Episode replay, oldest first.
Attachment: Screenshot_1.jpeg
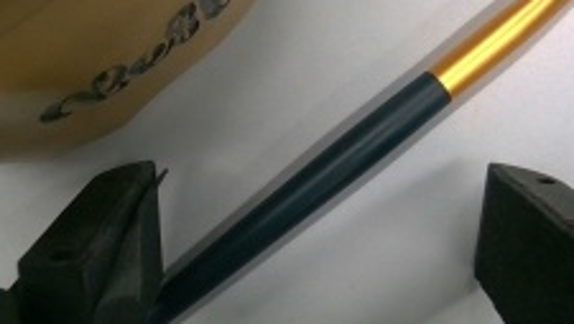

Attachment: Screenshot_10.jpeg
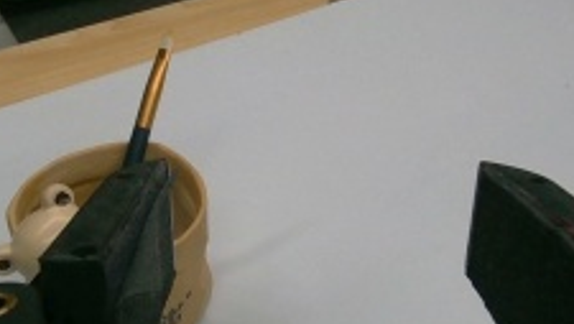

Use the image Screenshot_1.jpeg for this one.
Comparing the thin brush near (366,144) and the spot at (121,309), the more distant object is the thin brush near (366,144).
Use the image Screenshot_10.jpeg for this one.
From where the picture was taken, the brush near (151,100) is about 237 mm away.
